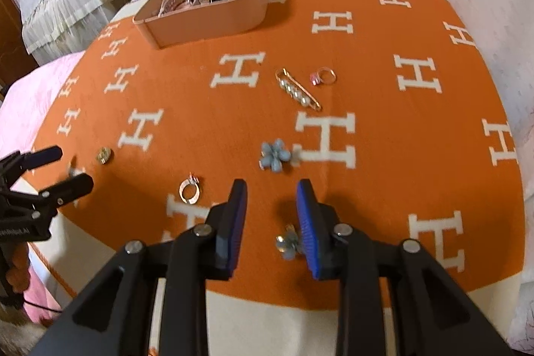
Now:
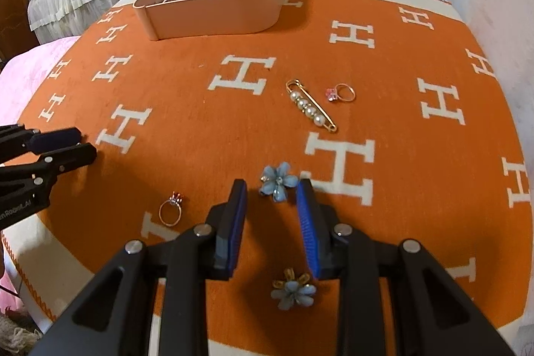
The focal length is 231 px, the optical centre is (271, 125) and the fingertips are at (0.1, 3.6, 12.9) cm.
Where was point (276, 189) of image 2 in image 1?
[273, 161]
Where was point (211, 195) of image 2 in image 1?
[222, 173]
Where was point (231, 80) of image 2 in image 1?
[228, 76]
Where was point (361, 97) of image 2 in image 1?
[342, 77]
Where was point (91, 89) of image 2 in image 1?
[104, 100]
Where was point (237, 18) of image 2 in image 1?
[228, 21]
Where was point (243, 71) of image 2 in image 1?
[238, 68]
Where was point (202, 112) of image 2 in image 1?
[207, 107]
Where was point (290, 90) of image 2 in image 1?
[279, 79]
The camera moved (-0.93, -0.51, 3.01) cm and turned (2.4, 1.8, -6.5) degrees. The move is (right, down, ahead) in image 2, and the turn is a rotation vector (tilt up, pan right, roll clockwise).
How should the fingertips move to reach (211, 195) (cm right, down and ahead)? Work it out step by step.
Match in image 1: (222, 173)
Lens distortion: too large to triangulate
Estimated depth ≈ 13.2 cm
Right of the camera ≈ -3.6 cm
Down from the camera ≈ 4.2 cm
From the fingertips = (right, down, depth) − fingertips = (-3.6, 4.2, 13.2) − (0.1, 3.6, 12.9) = (-3.7, 0.6, 0.3) cm
Between the fingers? maybe
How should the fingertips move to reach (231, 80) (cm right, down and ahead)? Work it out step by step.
Match in image 1: (228, 76)
Lens distortion: small
With the camera's turn undone = (228, 76) rotated by (-2.4, -1.8, 6.5) degrees = (226, 81)
Shift in x = 226 − 231 = -5 px, too small to triangulate
Estimated depth ≈ 18.6 cm
Right of the camera ≈ -3.3 cm
Down from the camera ≈ -3.8 cm
From the fingertips = (right, down, depth) − fingertips = (-3.3, -3.8, 18.6) − (0.1, 3.6, 12.9) = (-3.4, -7.4, 5.7) cm
Between the fingers? no
